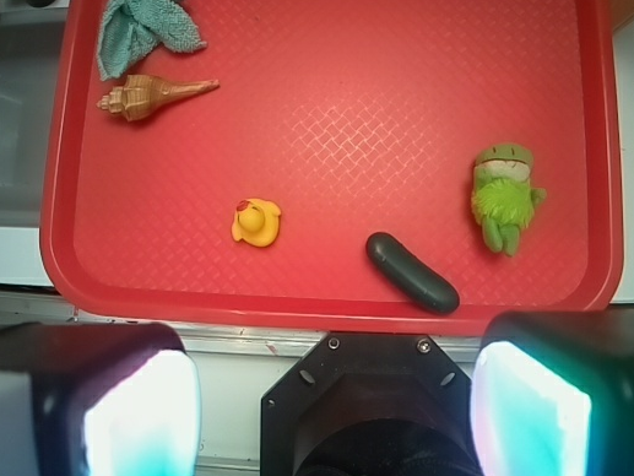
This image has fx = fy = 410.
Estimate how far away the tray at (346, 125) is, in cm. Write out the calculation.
Actual size ≈ 41.9 cm
Endpoints: (54, 115), (617, 136)
Size in the image = √((617 - 54)² + (136 - 115)²) = 563 px
Depth = focal length × actual size / size in the image = 410 × 41.9 / 563 = 30.5 cm
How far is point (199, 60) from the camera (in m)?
0.308
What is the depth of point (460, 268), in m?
0.291
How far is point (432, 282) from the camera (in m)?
0.263
